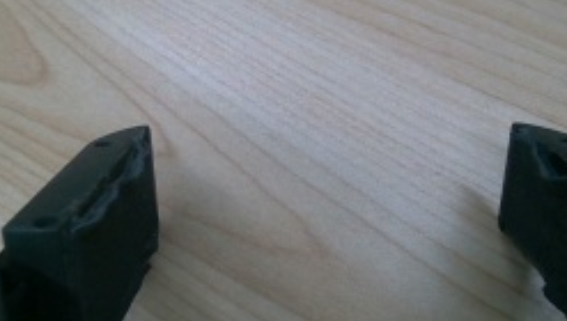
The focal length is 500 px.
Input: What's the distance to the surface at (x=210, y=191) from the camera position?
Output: It's 11.2 centimetres away.
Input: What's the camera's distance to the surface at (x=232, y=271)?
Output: The camera is 10.5 centimetres from the surface at (x=232, y=271).
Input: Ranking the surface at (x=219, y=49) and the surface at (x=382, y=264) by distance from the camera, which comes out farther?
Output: Farther: the surface at (x=219, y=49)
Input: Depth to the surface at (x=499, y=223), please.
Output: Approximately 10.9 centimetres.
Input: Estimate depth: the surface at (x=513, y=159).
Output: 8.6 centimetres.
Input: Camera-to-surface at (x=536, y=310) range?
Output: Roughly 10.2 centimetres from the viewpoint.
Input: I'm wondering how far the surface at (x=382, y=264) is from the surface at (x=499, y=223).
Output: Straight line: 2.8 centimetres.
